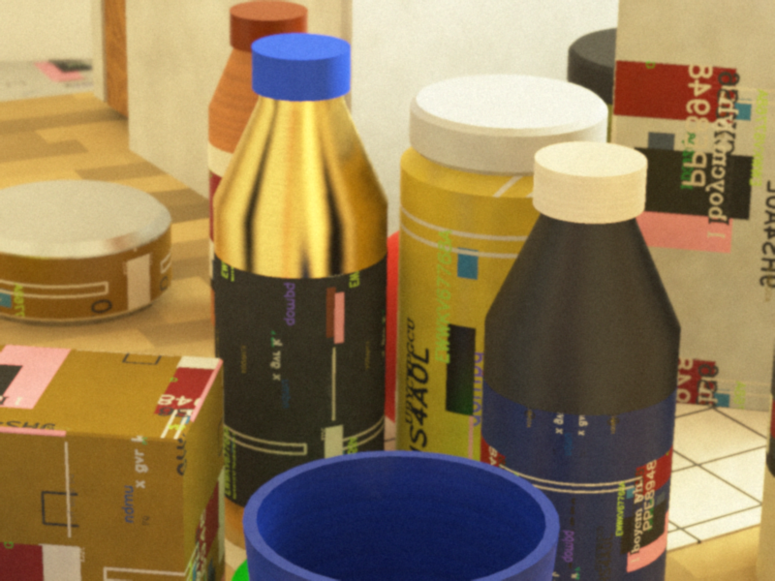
camera to the spot at pixel (518, 15) distance pls
No need to be exact.
About 981 mm
What's the distance to the can at (81, 253) from the camera position? No need to be exact.
About 918 mm
Which is closest to the camera between the spot at pixel (437, 62) and the spot at pixel (37, 404)?
The spot at pixel (37, 404)
Find the depth of the bottle at (587, 366). No need to be exact.
About 628 mm
